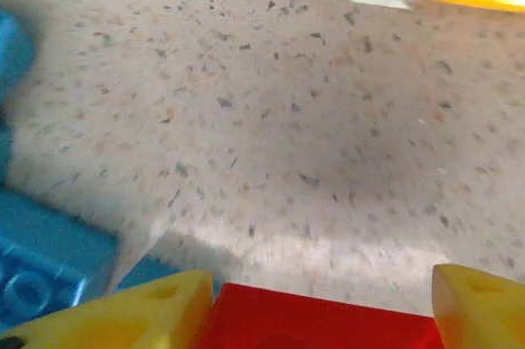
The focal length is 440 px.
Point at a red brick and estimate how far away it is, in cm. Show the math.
Position in the image: (322, 348)
Edges: (202, 338), (439, 338)
Span in pixels = 439 - 202 = 237 px
True span ≈ 4.5 cm
Depth = focal length · true span / span in pixels = 440 · 4.5 / 237 = 8.4 cm
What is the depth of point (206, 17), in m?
0.13
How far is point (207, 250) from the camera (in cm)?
14.4
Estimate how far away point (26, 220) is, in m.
0.14
